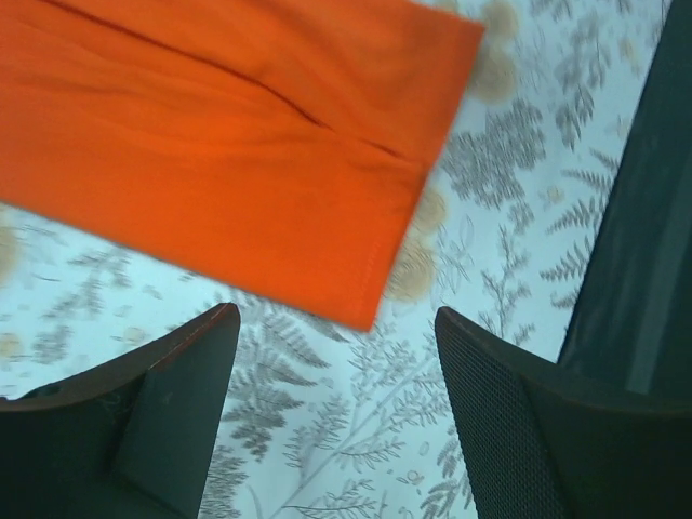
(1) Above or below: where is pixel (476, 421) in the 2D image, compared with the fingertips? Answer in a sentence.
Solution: In the 2D image, pixel (476, 421) is below the fingertips.
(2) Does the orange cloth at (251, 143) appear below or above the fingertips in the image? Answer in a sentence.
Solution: The orange cloth at (251, 143) appears above the fingertips in the image.
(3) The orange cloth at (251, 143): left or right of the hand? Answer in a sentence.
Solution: To grasp the orange cloth at (251, 143), the jaws have to slide left.
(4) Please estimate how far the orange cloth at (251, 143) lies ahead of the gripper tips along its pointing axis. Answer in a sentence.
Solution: The remaining forward travel before the fingers are even with the orange cloth at (251, 143) is 133 millimeters.
